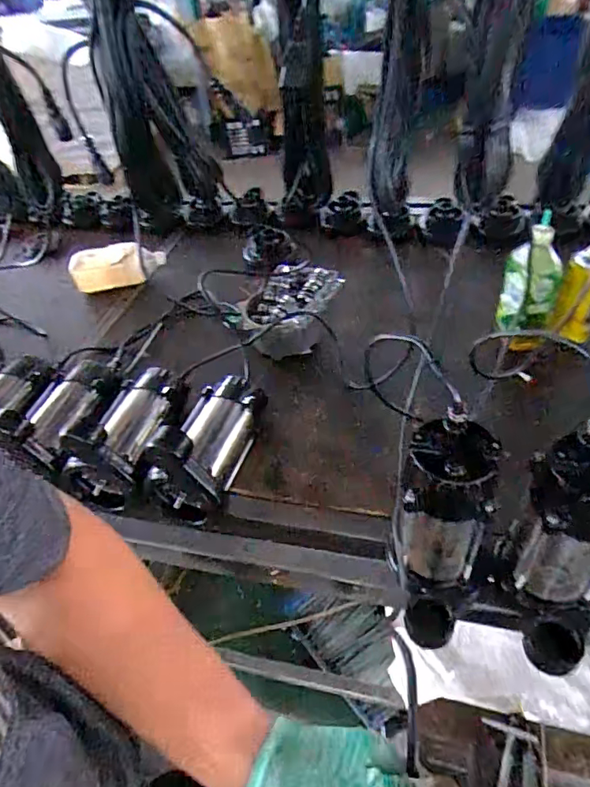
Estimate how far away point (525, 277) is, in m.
0.822
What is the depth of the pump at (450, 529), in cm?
56.9
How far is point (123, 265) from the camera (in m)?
1.172
